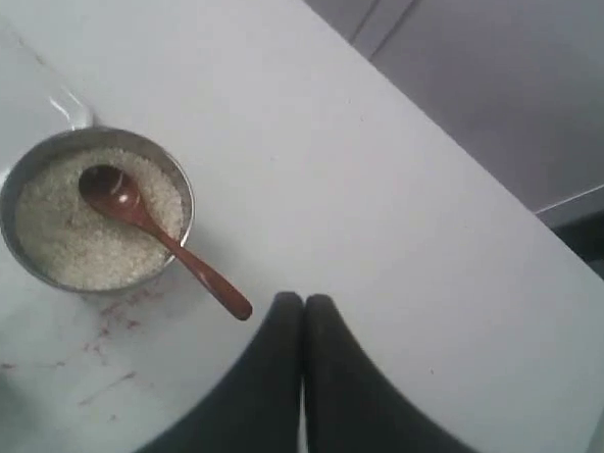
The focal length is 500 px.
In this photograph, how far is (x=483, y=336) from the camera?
0.529 m

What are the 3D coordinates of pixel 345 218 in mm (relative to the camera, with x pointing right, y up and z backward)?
(46, 8, -532)

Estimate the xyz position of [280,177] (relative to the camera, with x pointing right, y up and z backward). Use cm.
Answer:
(-2.3, 5.2, -52.7)

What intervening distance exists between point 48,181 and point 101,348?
0.465 ft

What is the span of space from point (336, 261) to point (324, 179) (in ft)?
0.304

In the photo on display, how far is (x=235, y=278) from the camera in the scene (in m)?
0.476

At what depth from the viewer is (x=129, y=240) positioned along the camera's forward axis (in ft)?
1.331

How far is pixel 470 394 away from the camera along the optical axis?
1.651ft

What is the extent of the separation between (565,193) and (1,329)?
89.9cm

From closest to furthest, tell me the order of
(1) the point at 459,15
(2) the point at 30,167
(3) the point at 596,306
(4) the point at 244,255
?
(2) the point at 30,167 → (4) the point at 244,255 → (3) the point at 596,306 → (1) the point at 459,15

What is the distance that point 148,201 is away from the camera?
0.422 meters

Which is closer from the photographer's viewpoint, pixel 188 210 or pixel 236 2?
pixel 188 210

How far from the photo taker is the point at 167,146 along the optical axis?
501 millimetres

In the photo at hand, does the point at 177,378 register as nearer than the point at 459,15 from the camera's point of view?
Yes

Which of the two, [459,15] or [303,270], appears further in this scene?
[459,15]

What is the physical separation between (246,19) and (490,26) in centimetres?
36.8

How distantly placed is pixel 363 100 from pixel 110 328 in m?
0.369

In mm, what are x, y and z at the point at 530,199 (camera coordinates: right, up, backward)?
(443, 53, -976)

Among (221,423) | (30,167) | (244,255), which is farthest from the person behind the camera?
(244,255)

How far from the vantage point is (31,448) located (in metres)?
0.387

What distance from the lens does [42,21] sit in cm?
51.1

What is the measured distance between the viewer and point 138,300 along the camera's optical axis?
44.3 centimetres

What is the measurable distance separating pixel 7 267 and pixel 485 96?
714mm
